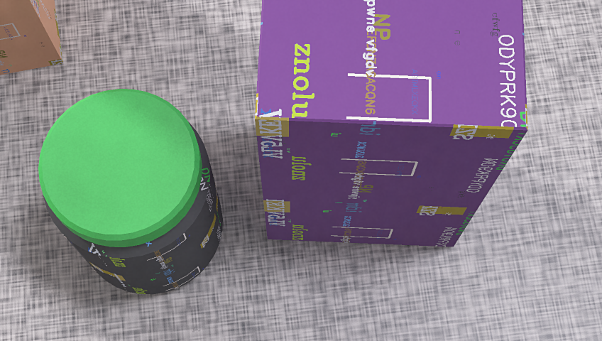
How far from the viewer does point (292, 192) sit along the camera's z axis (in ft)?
1.37

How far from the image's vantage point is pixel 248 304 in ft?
1.60

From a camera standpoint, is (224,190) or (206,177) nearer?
(206,177)

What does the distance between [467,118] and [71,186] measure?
0.17m

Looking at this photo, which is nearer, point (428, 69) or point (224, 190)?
point (428, 69)

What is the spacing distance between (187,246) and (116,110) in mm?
70

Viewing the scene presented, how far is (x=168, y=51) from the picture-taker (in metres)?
0.53

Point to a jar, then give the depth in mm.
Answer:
[132,190], 397 mm

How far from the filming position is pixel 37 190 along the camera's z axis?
19.89 inches

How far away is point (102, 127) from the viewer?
40.6 cm

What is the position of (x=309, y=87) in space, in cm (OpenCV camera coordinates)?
(0.3, -3.0, 34.2)

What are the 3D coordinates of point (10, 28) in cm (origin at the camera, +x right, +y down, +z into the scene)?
(-14.7, -7.2, 48.2)

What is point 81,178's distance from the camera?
1.307ft

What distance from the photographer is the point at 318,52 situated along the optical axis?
34.6 centimetres

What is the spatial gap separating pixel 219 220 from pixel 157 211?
0.08m

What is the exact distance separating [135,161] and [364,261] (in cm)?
14.8

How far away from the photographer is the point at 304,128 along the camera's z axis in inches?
13.57

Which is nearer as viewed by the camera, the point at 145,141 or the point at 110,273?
the point at 145,141
